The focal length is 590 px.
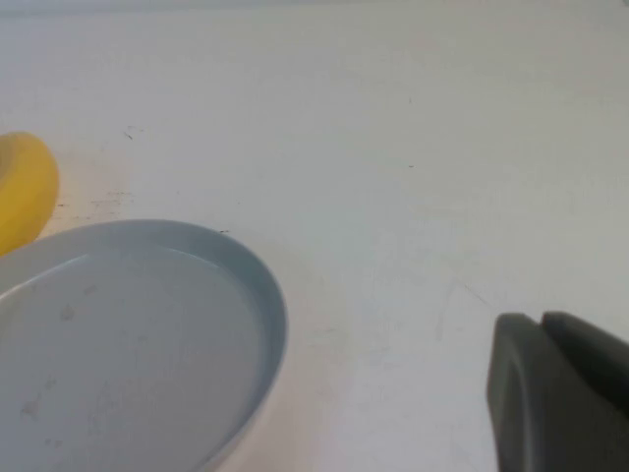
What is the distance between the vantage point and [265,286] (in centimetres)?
29.7

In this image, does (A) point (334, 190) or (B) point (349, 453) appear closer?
(B) point (349, 453)

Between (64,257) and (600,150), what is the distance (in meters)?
0.371

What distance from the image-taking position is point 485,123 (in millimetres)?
464

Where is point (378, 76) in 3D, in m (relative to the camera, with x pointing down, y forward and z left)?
(-0.148, 0.526, -0.065)

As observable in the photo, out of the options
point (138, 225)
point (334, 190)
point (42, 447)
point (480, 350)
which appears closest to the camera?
point (42, 447)

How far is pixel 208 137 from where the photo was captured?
439 millimetres

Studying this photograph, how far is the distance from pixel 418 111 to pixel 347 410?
289mm

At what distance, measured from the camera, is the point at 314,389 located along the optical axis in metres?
0.269

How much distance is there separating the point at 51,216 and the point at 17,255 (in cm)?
5.1

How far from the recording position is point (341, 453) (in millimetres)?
245

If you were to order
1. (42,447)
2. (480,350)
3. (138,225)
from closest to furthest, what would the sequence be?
(42,447) < (480,350) < (138,225)

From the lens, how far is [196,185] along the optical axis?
39.1cm

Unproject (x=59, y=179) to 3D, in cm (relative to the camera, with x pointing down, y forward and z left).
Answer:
(-4.2, 39.3, 16.2)

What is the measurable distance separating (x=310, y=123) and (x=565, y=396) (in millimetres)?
391

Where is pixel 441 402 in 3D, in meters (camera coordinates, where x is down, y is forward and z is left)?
(0.072, 0.266, -0.061)

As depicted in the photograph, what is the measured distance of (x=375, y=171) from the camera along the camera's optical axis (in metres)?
0.408

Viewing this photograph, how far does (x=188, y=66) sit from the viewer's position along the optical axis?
531 millimetres

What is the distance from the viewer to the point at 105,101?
47.6 centimetres

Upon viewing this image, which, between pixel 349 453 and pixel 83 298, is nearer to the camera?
pixel 349 453

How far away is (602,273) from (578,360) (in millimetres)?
267

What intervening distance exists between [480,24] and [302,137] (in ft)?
1.006

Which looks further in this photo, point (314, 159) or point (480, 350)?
point (314, 159)
